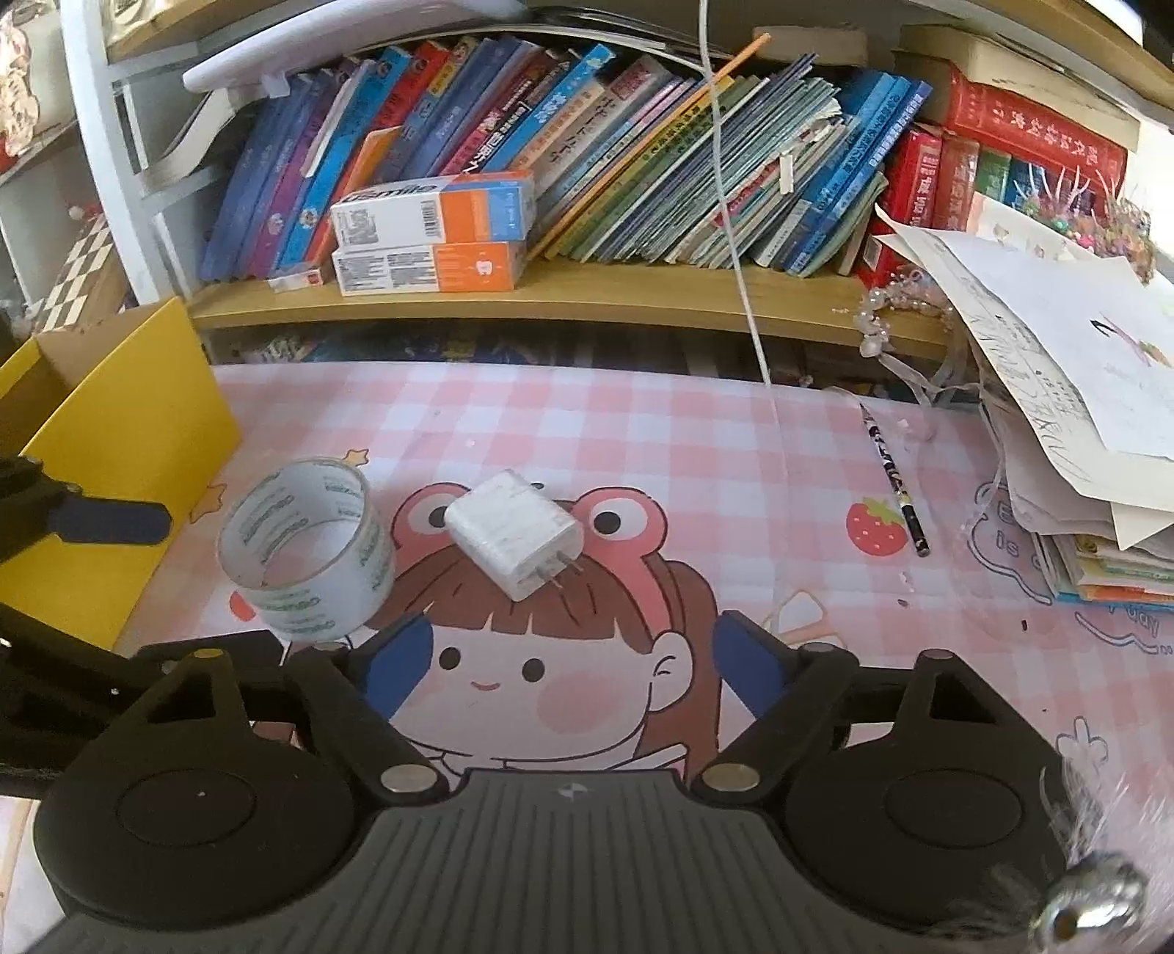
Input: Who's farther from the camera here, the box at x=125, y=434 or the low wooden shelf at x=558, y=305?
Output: The low wooden shelf
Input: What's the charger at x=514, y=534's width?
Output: 5.6 cm
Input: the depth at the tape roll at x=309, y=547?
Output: 27.0 cm
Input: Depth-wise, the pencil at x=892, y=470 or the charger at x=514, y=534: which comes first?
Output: The charger
